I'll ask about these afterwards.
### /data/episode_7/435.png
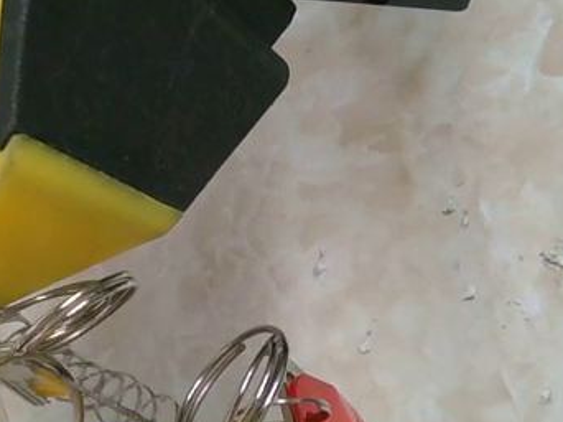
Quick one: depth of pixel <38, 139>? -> ~8.0 centimeters
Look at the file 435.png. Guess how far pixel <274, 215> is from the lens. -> ~38.7 centimeters
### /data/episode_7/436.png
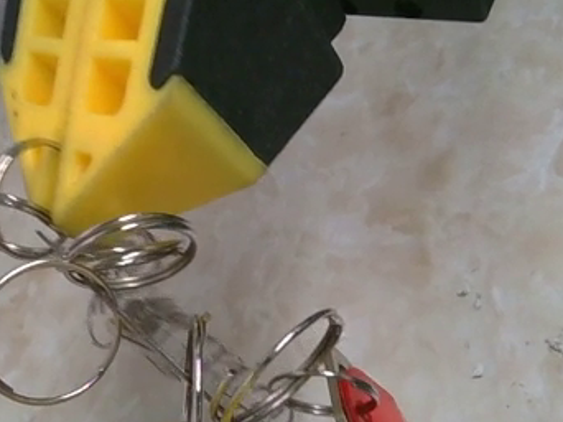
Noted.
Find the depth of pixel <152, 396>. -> ~41.7 centimeters
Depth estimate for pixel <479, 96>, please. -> ~44.1 centimeters
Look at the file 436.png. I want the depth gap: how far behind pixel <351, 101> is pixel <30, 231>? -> ~8.4 centimeters
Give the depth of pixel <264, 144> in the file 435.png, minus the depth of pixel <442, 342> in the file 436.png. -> 5.4 centimeters
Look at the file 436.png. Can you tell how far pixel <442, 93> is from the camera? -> ~45.6 centimeters
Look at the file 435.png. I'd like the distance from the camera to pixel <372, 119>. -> ~38.8 centimeters
